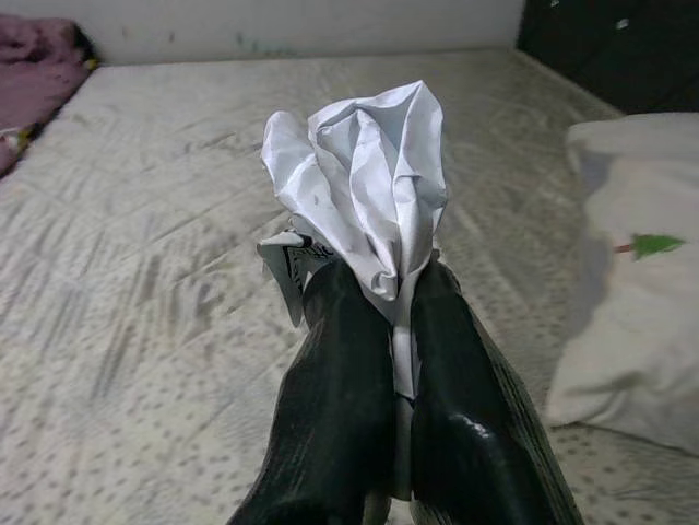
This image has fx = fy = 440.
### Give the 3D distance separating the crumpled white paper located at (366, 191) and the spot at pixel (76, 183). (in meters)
0.836

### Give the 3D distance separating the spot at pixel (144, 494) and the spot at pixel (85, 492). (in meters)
0.052

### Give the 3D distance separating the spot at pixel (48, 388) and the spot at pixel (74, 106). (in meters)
0.800

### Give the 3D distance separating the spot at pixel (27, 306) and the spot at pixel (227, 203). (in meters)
0.301

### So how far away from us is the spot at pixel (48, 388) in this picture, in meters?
0.463

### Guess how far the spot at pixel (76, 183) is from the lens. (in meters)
0.770

